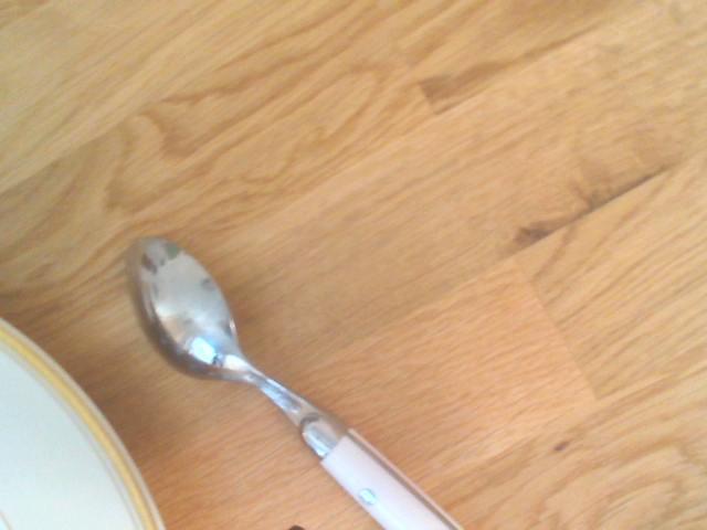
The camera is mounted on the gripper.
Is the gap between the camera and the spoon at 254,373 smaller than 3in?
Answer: no
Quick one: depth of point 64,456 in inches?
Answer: 7.4in
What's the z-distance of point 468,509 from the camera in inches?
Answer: 7.8in
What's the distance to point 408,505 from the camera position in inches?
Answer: 7.5in
